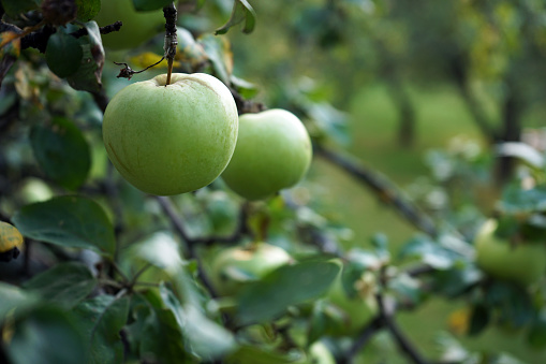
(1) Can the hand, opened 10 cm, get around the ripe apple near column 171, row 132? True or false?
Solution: True.
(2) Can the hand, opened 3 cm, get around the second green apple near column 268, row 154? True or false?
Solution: False.
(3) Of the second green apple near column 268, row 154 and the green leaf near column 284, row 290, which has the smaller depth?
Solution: The green leaf.
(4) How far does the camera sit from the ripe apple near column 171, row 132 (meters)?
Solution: 0.461 m.
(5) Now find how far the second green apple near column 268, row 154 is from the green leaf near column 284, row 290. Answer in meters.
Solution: 0.124 m.
